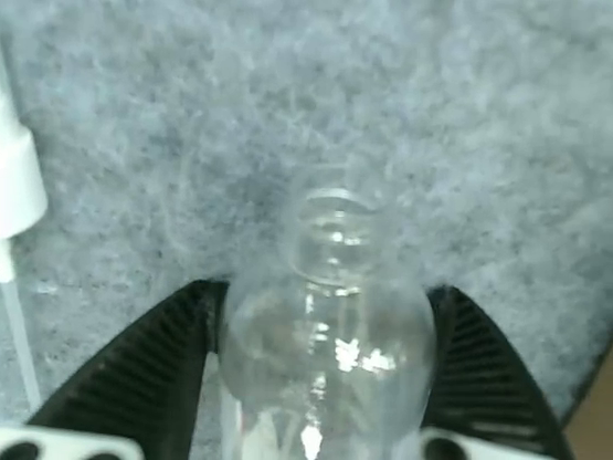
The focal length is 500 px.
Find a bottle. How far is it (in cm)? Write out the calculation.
Location: (329, 333)
Edge pixels: (224, 312), (431, 312)
Span in the image = 431 − 224 = 207 px
Actual span ≈ 4.5 cm
Distance from the camera = focal length × actual span ÷ span in the image = 500 × 4.5 ÷ 207 = 10.9 cm
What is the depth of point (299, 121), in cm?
9.9
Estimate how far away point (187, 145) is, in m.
0.10
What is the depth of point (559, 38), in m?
0.09
